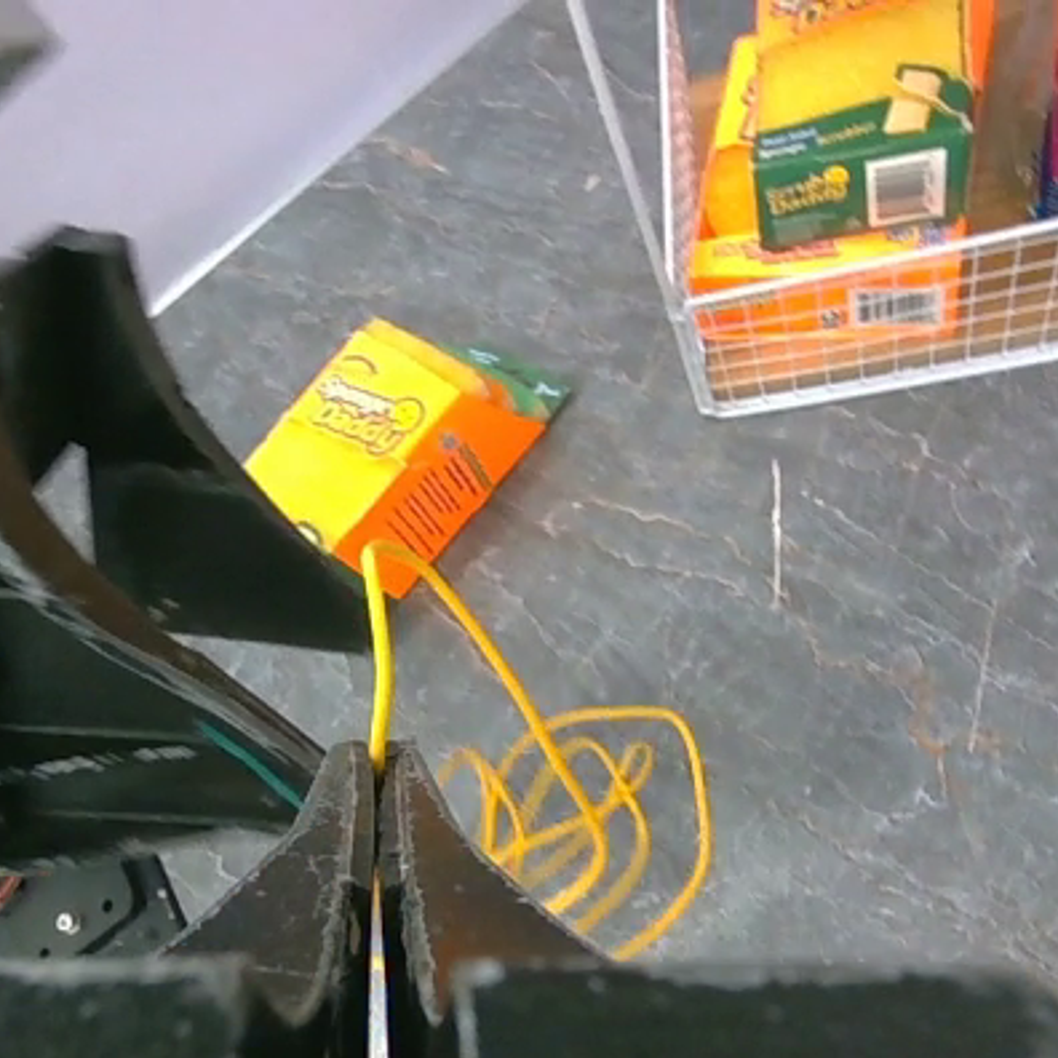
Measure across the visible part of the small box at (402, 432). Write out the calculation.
Real size ≈ 9.5 cm
Opposite edges: (324, 369), (485, 501)
Size in the image = sqrt((485 - 324)^2 + (501 - 369)^2) = 208 px
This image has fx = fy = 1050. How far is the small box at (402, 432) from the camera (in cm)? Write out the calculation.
Distance = focal length * real size / size in the image = 1050 * 9.5 / 208 = 48.0 cm
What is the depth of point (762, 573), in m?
0.428
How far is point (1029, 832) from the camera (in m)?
0.355
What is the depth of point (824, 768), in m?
0.391
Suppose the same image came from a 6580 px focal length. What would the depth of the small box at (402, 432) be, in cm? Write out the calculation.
Distance = focal length * real size / size in the image = 6580 * 9.5 / 208 = 300.5 cm
